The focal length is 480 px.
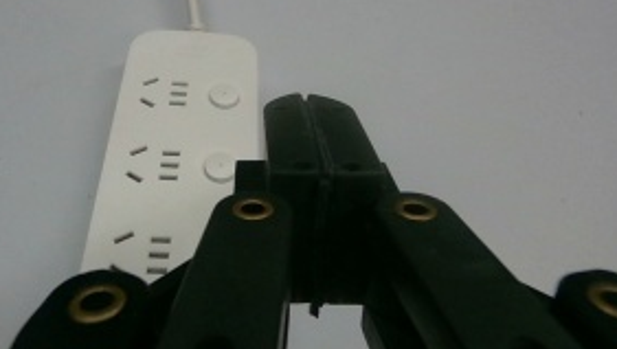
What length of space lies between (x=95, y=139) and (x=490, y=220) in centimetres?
21.1

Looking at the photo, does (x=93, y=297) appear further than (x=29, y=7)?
No

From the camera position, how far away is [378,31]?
0.335m

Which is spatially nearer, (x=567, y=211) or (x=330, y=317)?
(x=330, y=317)

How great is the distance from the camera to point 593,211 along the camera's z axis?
0.274m

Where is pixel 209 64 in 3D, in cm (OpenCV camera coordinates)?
(-5.1, -5.7, 24.1)

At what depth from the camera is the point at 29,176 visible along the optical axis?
0.223 metres

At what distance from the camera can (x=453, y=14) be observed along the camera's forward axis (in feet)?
1.185

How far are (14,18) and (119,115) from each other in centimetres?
13.7

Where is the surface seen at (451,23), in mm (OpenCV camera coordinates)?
(104, -111, 355)

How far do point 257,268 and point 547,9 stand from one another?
40.0 centimetres

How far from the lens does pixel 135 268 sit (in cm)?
17.6

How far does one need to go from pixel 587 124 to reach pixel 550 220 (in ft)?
0.291

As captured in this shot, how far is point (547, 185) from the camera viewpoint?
0.916 feet

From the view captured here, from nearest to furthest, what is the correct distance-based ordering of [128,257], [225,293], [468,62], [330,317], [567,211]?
[225,293]
[128,257]
[330,317]
[567,211]
[468,62]

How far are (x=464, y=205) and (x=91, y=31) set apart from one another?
0.798 feet

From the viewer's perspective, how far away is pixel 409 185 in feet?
0.862

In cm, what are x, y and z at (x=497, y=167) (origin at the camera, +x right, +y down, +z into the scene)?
(10.7, -0.4, 28.1)

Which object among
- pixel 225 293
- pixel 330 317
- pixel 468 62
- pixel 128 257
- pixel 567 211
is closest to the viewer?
pixel 225 293

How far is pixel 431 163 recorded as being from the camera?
274mm

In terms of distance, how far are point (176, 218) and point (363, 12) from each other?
22.6 centimetres

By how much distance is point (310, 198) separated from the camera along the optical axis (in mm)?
86
